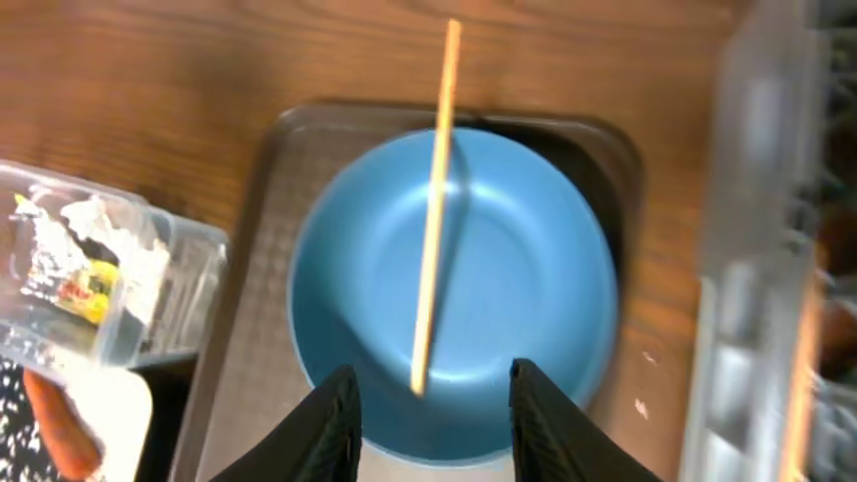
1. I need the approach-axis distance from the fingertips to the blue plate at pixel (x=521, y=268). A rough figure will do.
About 18 cm.
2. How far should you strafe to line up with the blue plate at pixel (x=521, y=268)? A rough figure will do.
Right 6 cm.
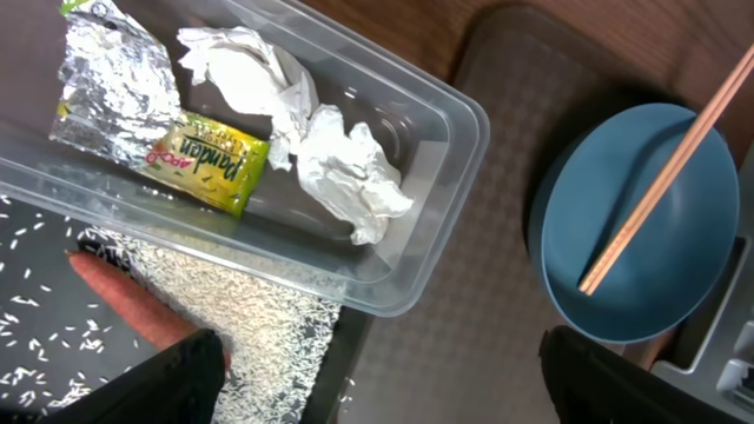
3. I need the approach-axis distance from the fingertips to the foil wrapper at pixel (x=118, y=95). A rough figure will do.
About 17 cm.
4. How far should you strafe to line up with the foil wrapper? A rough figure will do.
Left 16 cm.
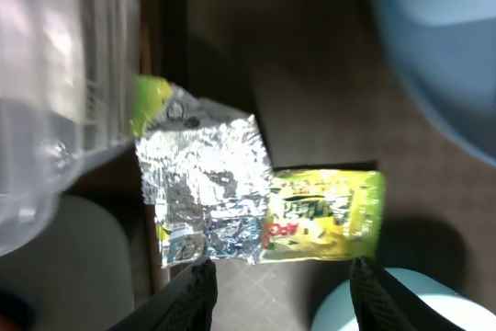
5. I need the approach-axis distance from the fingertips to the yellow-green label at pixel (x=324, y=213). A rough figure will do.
About 7 cm.
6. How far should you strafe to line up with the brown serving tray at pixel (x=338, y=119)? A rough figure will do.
Right 3 cm.
